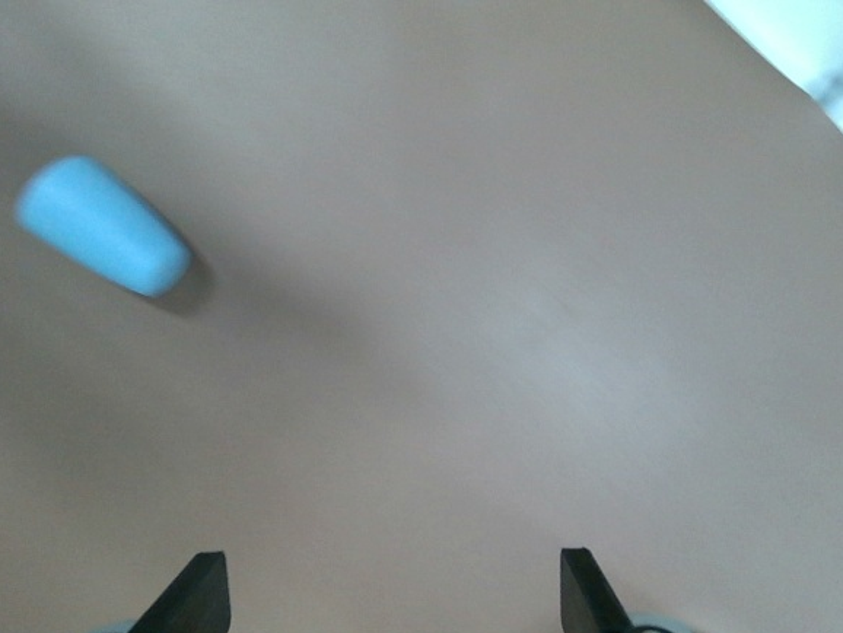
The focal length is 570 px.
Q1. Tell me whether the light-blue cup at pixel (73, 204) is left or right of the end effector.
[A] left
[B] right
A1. A

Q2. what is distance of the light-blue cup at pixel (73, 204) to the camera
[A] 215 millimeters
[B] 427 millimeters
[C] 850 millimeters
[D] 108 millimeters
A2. B

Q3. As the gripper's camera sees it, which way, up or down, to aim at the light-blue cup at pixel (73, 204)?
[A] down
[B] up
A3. B

